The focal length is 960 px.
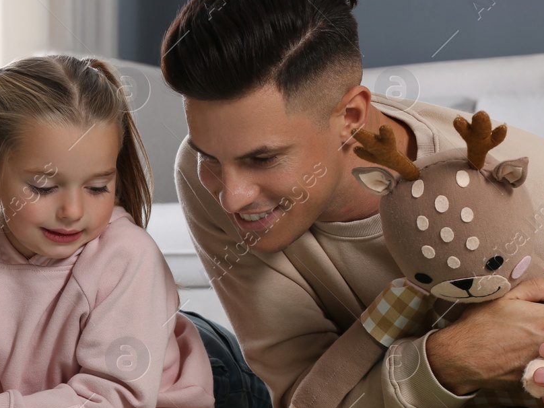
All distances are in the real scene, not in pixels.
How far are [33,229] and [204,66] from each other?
1.19ft

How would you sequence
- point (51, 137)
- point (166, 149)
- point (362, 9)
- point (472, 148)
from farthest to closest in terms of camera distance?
point (362, 9), point (166, 149), point (51, 137), point (472, 148)

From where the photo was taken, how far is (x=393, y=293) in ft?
3.82

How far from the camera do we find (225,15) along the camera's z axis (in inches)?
46.7

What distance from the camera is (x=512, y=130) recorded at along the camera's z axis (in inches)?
51.0

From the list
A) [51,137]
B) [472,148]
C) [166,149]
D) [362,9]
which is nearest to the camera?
[472,148]

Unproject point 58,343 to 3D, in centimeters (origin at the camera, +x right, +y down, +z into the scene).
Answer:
(-30, 20, 135)

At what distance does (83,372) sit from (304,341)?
0.31 m

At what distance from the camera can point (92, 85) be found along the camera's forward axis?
140cm

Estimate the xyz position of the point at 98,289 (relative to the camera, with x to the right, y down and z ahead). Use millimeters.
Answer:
(-244, 121, 1342)

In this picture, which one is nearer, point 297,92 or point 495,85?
point 297,92

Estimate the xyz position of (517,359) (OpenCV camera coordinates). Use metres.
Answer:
(0.27, 0.17, 1.06)

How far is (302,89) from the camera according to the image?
3.88ft

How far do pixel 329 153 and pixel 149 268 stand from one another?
34 cm

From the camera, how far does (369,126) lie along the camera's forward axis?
4.18ft

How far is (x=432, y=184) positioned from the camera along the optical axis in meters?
1.05

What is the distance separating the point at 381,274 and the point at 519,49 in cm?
241

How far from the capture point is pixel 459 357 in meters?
1.07

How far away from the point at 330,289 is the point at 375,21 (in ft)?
8.39

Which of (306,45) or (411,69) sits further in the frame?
(411,69)

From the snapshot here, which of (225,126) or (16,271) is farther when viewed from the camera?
(16,271)

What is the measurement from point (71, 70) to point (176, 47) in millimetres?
274

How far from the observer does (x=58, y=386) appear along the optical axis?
128 cm
